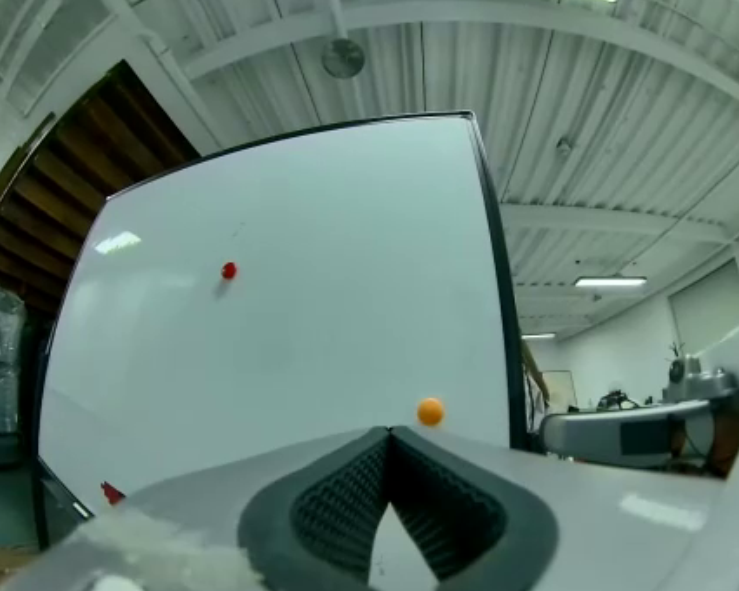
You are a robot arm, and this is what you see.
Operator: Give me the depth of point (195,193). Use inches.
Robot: 21.0
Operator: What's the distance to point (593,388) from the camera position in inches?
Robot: 148.9
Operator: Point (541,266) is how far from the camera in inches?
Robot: 124.0
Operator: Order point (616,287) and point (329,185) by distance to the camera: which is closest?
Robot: point (329,185)
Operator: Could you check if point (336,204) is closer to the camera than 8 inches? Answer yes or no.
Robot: No.
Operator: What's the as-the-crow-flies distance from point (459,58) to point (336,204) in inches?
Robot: 59.1
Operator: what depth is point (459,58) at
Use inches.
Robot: 44.7
